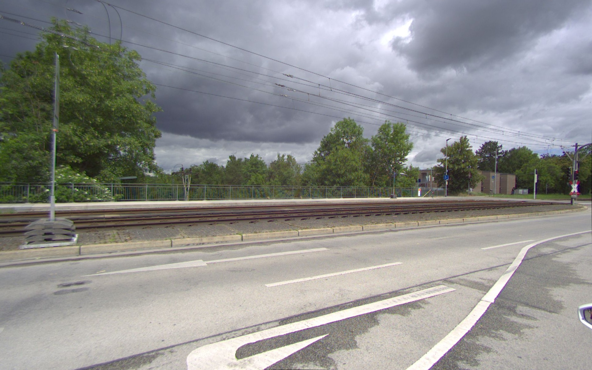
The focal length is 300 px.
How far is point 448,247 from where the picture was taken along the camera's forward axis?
7462 millimetres

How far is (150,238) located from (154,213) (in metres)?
4.77

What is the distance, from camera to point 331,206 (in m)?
16.7

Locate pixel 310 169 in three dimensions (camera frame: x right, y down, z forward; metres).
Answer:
(1.85, -2.45, 43.81)

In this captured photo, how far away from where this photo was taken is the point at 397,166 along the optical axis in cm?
4145

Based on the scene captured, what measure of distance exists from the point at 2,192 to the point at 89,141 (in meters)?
5.26

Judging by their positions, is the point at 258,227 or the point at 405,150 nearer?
the point at 258,227

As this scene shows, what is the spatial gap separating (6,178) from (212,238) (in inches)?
704

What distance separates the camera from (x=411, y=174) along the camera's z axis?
139 ft

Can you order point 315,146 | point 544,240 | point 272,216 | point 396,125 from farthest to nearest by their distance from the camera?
point 315,146, point 396,125, point 272,216, point 544,240

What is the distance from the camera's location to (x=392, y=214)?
14.0 m

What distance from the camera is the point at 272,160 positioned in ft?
216

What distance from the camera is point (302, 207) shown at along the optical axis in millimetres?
15613

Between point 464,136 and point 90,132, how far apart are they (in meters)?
52.2

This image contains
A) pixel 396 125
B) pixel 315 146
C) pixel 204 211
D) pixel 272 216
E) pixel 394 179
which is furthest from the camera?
pixel 315 146

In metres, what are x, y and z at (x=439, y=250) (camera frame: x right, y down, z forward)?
(3.33, 1.44, 7.18)

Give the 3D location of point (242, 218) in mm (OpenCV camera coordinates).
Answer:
(-2078, 1122, 11297)

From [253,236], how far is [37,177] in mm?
17378

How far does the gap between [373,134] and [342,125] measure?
20.2ft

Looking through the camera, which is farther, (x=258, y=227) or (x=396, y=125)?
(x=396, y=125)

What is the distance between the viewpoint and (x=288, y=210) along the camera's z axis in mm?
14134

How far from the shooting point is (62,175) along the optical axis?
19005 millimetres

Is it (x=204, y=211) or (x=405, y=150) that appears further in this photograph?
(x=405, y=150)
